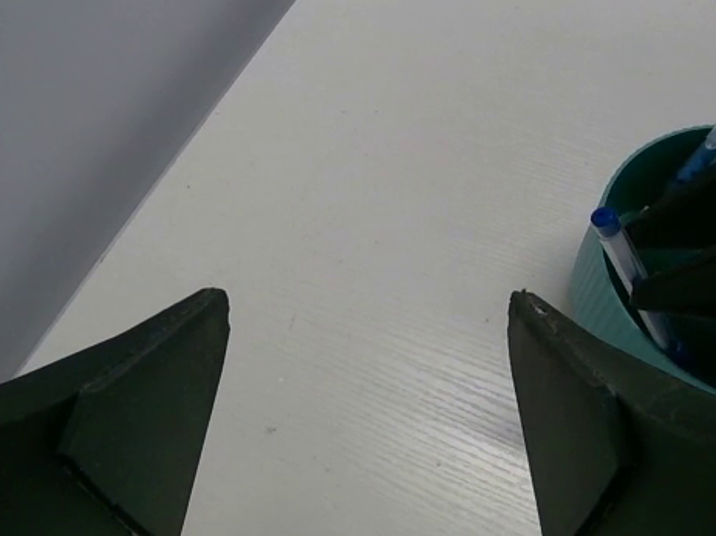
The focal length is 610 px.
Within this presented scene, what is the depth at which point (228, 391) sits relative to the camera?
1.168 feet

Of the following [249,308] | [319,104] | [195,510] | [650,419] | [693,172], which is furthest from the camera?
[319,104]

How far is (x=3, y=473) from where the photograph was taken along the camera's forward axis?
68mm

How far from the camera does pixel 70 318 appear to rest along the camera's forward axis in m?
0.39

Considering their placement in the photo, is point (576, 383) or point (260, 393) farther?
point (260, 393)

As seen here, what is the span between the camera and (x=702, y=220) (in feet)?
0.74

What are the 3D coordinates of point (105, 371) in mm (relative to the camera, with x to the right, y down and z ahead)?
(-38, 16, 95)

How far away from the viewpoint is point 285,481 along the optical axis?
330 mm

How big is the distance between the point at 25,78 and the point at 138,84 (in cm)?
9.2

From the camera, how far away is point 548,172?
1.332 feet

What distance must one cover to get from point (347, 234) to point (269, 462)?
0.15m

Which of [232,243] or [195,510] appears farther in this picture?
[232,243]

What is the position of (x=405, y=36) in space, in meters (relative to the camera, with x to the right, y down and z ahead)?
(0.039, -0.187, 0.478)

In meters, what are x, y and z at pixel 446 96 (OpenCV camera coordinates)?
(0.066, -0.128, 0.445)

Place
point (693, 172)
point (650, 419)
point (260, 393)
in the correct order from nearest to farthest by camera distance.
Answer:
1. point (650, 419)
2. point (693, 172)
3. point (260, 393)

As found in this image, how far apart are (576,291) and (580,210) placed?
9.8 cm

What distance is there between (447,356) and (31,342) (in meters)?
0.27

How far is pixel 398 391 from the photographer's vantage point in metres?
0.35

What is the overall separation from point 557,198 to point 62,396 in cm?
36.1

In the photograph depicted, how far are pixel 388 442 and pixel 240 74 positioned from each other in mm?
303

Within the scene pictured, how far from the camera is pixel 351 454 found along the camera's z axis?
0.33m

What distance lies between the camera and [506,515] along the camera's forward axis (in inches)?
12.27

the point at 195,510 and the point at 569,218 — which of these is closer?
the point at 195,510
